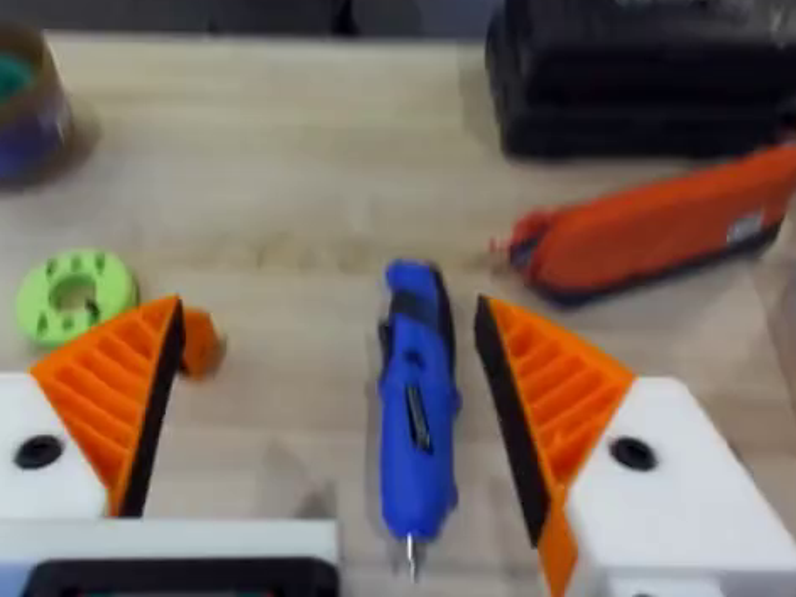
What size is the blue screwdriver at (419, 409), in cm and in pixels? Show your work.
Actual size ≈ 19.9 cm
Edges: (417, 262), (422, 543)
Size in pixels = √((422 − 417)² + (543 − 262)²) = 281 px
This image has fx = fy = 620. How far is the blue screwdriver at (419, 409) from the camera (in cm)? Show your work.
Distance from the camera = focal length × actual size / size in pixels = 620 × 19.9 / 281 = 43.9 cm
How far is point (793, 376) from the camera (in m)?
0.451
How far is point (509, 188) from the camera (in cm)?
55.7
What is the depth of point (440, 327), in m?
0.437
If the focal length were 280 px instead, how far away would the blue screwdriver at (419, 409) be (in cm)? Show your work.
Distance from the camera = focal length × actual size / size in pixels = 280 × 19.9 / 281 = 19.8 cm
